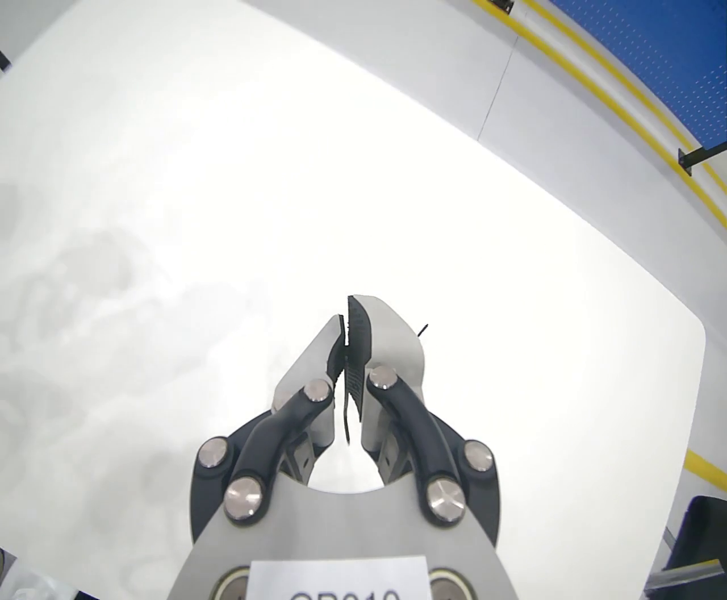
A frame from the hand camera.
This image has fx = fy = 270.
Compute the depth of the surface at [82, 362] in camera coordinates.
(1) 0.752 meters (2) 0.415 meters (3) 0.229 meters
(3)
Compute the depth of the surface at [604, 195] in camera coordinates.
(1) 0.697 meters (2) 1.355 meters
(2)
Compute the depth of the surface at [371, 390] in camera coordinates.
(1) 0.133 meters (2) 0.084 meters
(2)
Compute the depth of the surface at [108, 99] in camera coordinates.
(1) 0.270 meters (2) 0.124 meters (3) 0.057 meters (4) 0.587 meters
(1)
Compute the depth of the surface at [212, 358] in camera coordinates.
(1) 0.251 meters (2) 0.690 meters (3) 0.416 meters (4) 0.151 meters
(1)
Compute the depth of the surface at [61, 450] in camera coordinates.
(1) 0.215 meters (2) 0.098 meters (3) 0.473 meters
(1)
